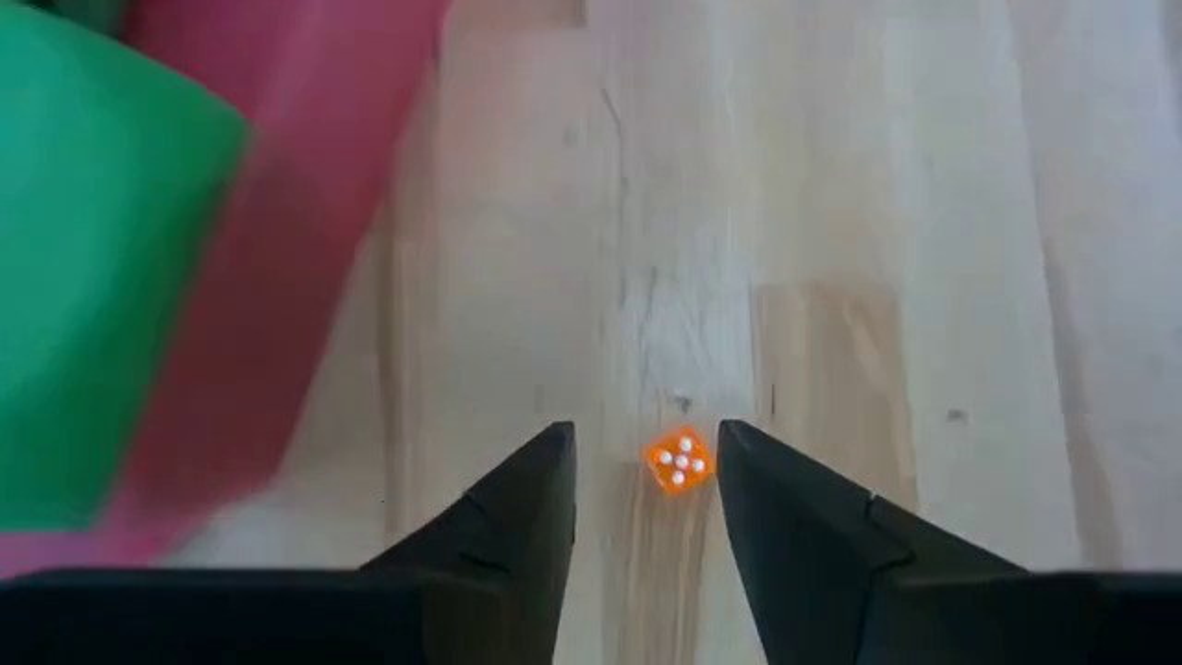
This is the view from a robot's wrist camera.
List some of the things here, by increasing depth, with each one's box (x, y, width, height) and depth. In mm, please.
green object: [0, 2, 246, 528]; 88 mm
orange die: [645, 427, 70, 68]; 159 mm

